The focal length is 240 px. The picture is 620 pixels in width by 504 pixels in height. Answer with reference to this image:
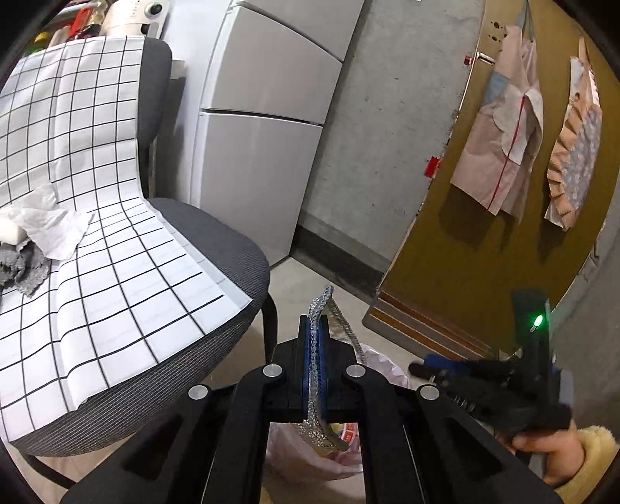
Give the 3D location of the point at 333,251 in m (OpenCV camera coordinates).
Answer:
(0.093, -0.055, 1.071)

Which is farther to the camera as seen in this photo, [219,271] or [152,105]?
[152,105]

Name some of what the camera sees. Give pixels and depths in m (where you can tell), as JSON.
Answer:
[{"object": "grey office chair", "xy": [217, 240], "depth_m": 0.281}, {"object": "grey cloth", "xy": [23, 268]}, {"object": "green light", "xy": [538, 321]}, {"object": "crumpled white tissue", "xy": [50, 225]}, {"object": "white grid-patterned sheet", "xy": [97, 194]}]

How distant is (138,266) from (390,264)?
905mm

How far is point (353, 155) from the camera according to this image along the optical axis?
848mm

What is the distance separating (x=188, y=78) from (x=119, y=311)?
0.554 metres

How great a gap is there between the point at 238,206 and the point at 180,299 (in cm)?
49.0

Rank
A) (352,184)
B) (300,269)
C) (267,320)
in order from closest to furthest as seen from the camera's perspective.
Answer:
(267,320), (352,184), (300,269)

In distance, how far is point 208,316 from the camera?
0.622ft

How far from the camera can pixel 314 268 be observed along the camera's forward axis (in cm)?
110.9

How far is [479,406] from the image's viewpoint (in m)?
0.114

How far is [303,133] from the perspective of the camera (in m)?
0.696

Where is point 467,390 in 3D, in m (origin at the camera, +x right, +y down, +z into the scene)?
(0.118, 0.096, 0.134)

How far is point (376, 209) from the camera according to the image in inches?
35.29

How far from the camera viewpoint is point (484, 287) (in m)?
0.725

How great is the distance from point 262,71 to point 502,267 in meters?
0.957

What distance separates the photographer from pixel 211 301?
0.202 metres

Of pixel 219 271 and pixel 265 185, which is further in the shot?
pixel 265 185
